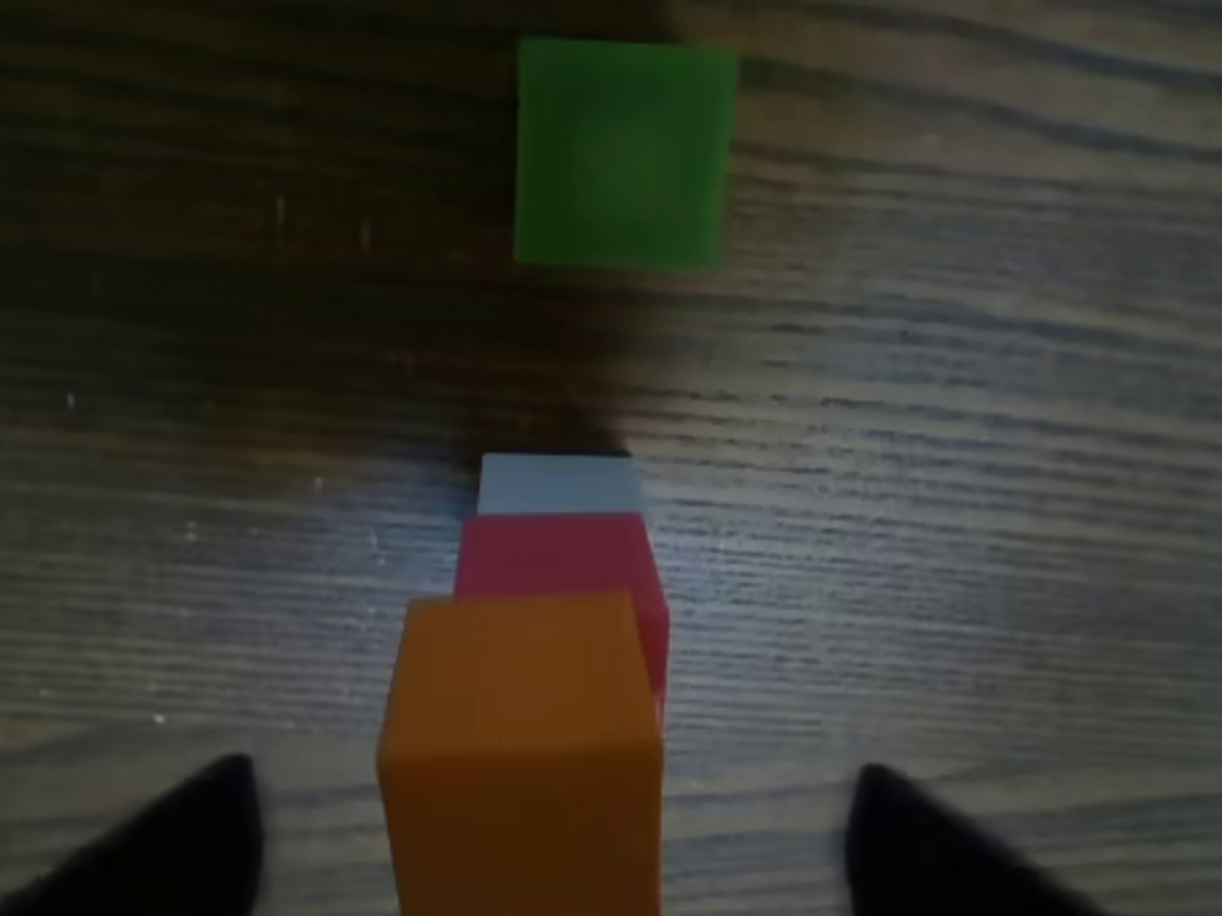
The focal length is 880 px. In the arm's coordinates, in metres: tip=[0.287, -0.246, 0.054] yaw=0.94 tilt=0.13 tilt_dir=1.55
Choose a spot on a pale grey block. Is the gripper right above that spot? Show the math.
Pale grey block: at (535, 483)
Where the gripper would land: (543, 814)
Error right in the image ≈ 0.002 m
Error up in the image ≈ 0.018 m
Image right, in the arm's axes = (cos(yaw), sin(yaw)) = (cos(0.94), sin(0.94)) = (0.590, 0.808)
Image up, in the arm's axes = (-sin(yaw), cos(yaw)) = (-0.808, 0.590)
Move = error right · image right + error up · image up = 0.002 · (0.590, 0.808) + 0.018 · (-0.808, 0.590) = (-0.013, 0.012) m
New position = tip + move = (0.287, -0.246) + (-0.013, 0.012) = (0.274, -0.234) m
Length of the move = √((-0.013)² + 0.012²) = 0.018 m
Lined up (within 0.02 m)? 0.018 < 0.02, so yes
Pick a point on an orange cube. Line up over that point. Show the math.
Orange cube: at (521, 746)
Where the gripper would land: (543, 814)
Error right in the image ≈ -0.002 m
Error up in the image ≈ 0.020 m
Image right, in the arm's axes = (cos(yaw), sin(yaw)) = (cos(0.94), sin(0.94)) = (0.590, 0.808)
Image up, in the arm's axes = (-sin(yaw), cos(yaw)) = (-0.808, 0.590)
Move = error right · image right + error up · image up = -0.002 · (0.590, 0.808) + 0.020 · (-0.808, 0.590) = (-0.017, 0.010) m
New position = tip + move = (0.287, -0.246) + (-0.017, 0.010) = (0.270, -0.236) m
Length of the move = √((-0.017)² + 0.010²) = 0.01972 m
Already lined up (within 0.02 m)? 0.01972 < 0.02, so yes
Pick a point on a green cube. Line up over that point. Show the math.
Green cube: at (624, 104)
Where the gripper would land: (543, 814)
Error right in the image ≈ 0.013 m
Error up in the image ≈ 0.072 m
Image right, in the arm's axes = (cos(yaw), sin(yaw)) = (cos(0.94), sin(0.94)) = (0.590, 0.808)
Image up, in the arm's axes = (-sin(yaw), cos(yaw)) = (-0.808, 0.590)
Move = error right · image right + error up · image up = 0.013 · (0.590, 0.808) + 0.072 · (-0.808, 0.590) = (-0.051, 0.053) m
New position = tip + move = (0.287, -0.246) + (-0.051, 0.053) = (0.236, -0.193) m
Length of the move = √((-0.051)² + 0.053²) = 0.074 m
Already lined up (within 0.02 m)? 0.074 ≥ 0.02, so no
